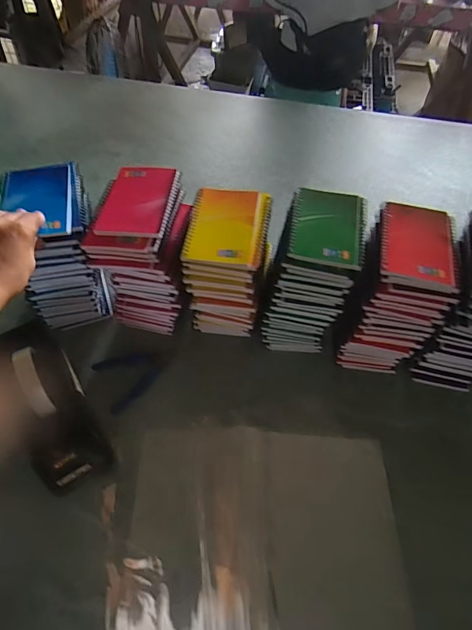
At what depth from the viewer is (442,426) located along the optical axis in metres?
0.534

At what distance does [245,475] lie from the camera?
47.2cm

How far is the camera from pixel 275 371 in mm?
559

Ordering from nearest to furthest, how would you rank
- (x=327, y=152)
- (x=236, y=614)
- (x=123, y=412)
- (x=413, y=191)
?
(x=236, y=614), (x=123, y=412), (x=413, y=191), (x=327, y=152)

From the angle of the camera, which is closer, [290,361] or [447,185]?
[290,361]

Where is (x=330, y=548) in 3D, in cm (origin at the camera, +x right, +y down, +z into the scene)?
(11.5, 28.3, 44.9)

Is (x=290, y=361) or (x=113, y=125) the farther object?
(x=113, y=125)

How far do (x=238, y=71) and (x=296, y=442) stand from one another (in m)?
2.262

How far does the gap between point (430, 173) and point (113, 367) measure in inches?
33.21

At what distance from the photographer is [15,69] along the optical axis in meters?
1.120

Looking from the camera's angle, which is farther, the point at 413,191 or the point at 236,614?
the point at 413,191

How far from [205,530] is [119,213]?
394 mm

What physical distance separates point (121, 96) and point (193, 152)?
0.387m

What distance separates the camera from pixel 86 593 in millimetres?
409

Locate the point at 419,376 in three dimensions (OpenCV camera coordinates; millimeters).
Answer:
(275, 91, 554)

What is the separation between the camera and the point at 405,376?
0.560 meters

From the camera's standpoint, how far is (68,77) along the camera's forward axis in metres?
1.120

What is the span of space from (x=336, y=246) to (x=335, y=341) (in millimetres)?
184

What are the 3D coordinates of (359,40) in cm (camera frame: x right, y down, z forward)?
(52.1, -115.4, 155.8)

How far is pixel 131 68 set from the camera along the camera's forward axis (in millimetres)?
2012

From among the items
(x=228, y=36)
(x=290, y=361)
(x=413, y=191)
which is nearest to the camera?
(x=290, y=361)

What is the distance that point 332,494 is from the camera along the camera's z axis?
477 millimetres

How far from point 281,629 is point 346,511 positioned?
0.146 m
